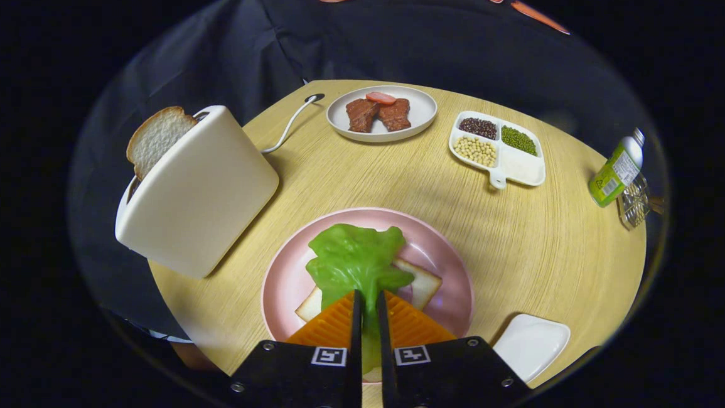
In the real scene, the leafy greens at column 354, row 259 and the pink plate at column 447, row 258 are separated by 9 cm, point to point.
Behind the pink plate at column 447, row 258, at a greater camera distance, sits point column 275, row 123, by 27 cm.
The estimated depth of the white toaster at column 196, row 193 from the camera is 18 cm.
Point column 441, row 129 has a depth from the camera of 32 cm.
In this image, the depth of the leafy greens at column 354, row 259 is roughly 15 cm.
